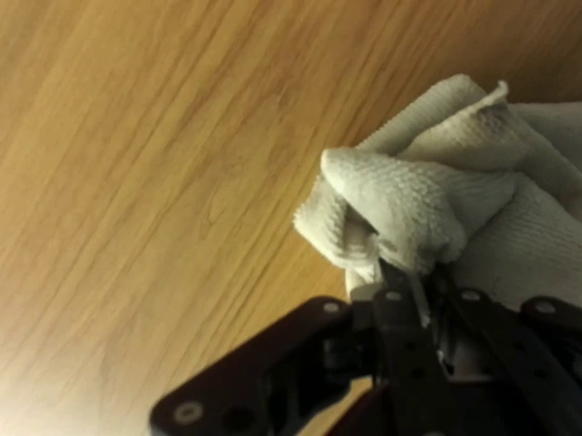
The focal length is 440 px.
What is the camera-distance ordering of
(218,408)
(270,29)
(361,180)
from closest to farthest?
(218,408)
(361,180)
(270,29)

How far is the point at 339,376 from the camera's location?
122mm

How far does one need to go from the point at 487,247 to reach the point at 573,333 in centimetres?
5.1

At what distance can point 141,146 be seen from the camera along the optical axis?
18.6 centimetres

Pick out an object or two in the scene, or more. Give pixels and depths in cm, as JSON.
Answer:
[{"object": "bunched towel", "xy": [478, 194], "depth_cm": 14.6}]

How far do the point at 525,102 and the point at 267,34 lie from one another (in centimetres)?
10.8

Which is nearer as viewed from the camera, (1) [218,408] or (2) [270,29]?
(1) [218,408]

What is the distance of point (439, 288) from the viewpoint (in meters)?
0.134

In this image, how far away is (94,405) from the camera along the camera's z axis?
21.1 cm

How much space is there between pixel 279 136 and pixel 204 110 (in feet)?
0.104

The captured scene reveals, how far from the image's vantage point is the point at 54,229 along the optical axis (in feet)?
0.640

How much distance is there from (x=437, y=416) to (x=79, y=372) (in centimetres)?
18.5

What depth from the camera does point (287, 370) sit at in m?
0.101

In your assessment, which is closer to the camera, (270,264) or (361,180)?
(361,180)

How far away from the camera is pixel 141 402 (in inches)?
8.30

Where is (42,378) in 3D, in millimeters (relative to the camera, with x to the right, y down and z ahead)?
(-112, 73, 209)

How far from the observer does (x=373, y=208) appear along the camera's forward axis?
5.82 inches

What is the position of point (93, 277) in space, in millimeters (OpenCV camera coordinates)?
(-85, 26, 199)
